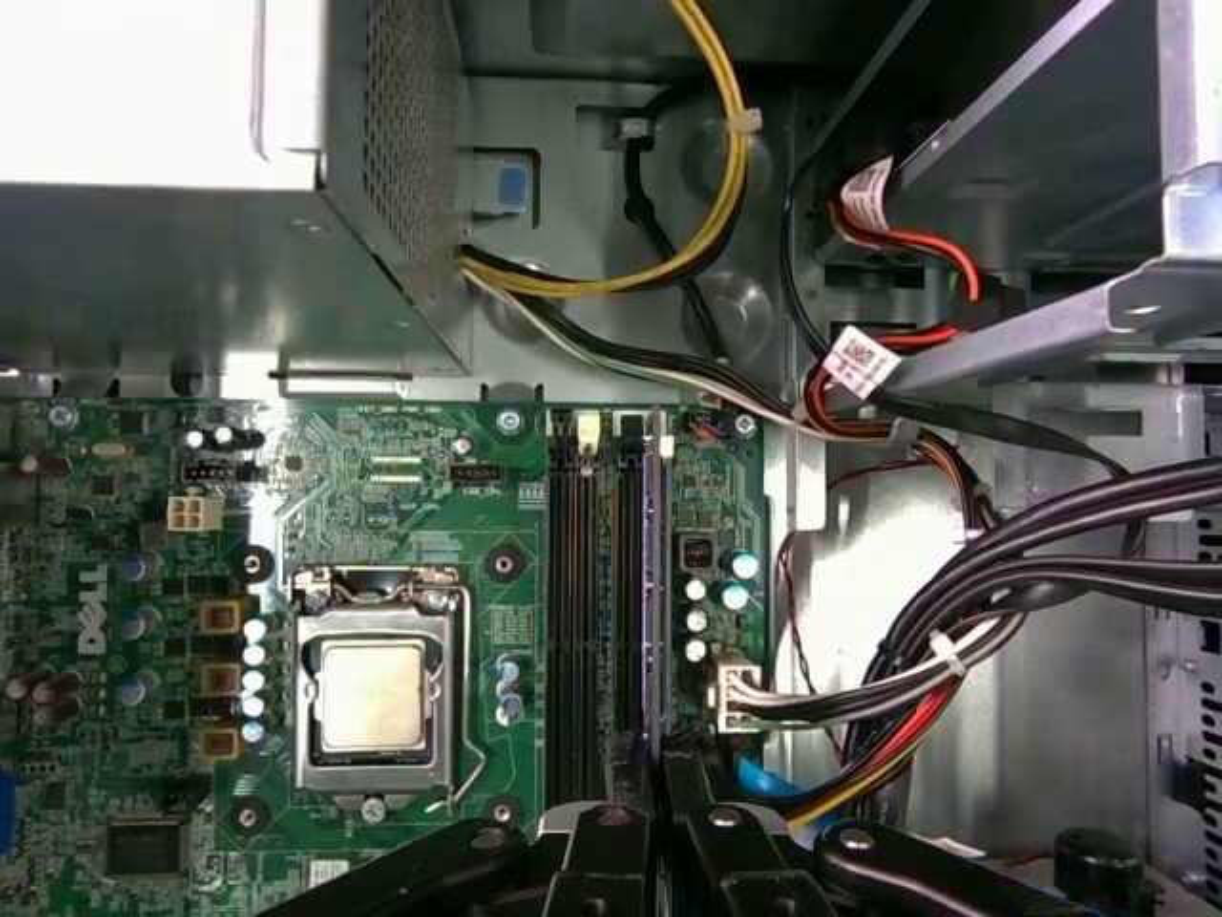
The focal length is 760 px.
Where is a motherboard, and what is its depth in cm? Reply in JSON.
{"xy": [316, 631], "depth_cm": 22.2}
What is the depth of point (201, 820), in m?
0.223
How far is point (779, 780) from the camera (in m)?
0.202
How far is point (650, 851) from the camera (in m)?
0.097
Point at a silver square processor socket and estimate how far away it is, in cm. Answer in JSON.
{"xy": [371, 679], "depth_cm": 22.2}
